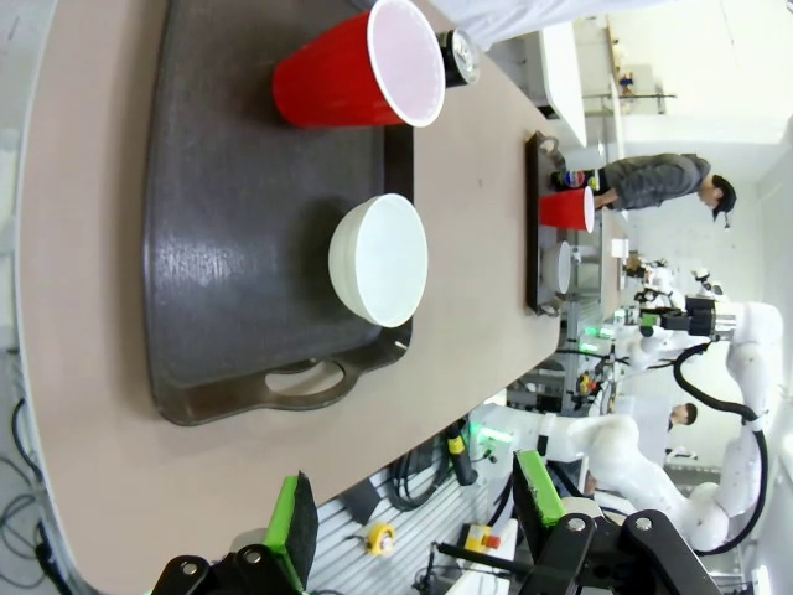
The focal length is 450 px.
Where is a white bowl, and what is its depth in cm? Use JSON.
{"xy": [378, 259], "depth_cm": 36.0}
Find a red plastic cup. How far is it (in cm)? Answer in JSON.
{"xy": [373, 71], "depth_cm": 24.6}
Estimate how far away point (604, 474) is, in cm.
89.1
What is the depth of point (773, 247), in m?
3.195
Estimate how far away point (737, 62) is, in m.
2.987
